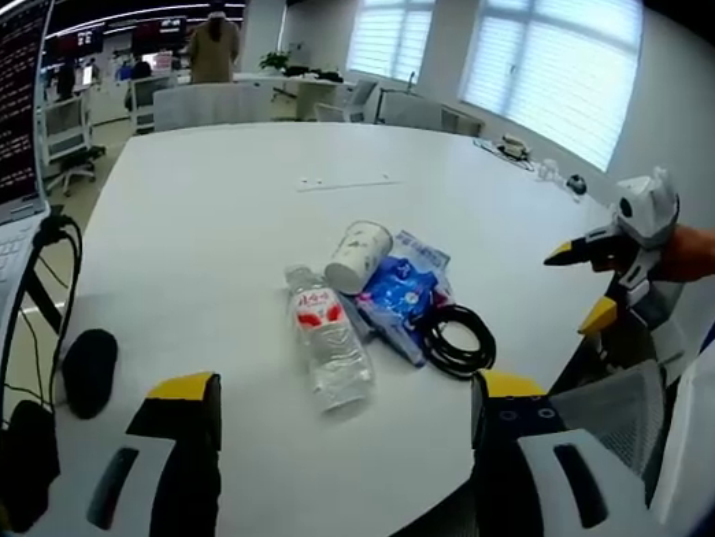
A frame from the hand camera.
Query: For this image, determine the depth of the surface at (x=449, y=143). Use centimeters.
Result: It's roughly 130.0 centimeters from the lens.
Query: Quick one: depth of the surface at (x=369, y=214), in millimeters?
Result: Estimated at 554 millimeters.
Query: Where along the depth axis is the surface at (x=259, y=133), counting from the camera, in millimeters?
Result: I'd estimate 854 millimeters.
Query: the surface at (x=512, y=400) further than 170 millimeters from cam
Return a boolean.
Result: false
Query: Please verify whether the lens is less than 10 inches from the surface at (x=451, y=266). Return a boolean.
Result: false
